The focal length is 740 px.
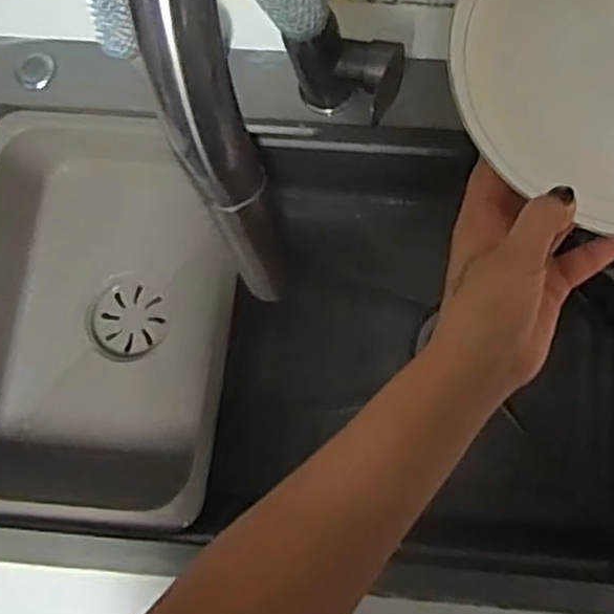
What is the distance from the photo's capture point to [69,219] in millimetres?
773

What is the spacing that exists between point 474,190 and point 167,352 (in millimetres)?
434

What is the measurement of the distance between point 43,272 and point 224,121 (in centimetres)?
55.5

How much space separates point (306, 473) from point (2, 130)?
0.499m

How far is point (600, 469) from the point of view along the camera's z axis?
0.743 metres

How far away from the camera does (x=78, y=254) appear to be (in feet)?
2.533

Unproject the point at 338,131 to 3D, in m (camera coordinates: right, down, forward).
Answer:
(0.031, -0.166, 0.679)

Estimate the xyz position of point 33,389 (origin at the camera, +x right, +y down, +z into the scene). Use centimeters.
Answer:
(-25.0, 7.0, 74.3)

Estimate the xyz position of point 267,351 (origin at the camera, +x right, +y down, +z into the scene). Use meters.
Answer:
(-0.041, 0.045, 0.870)

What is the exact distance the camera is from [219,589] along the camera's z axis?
362 mm

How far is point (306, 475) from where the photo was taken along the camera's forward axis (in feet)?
1.222

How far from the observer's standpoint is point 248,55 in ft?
2.111

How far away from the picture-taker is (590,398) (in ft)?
2.505

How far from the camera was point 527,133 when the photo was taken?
398mm

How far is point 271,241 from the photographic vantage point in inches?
33.18

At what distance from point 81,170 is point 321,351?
1.094 feet

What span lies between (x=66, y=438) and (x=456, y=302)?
19.05 inches

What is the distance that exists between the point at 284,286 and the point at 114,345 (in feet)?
0.643
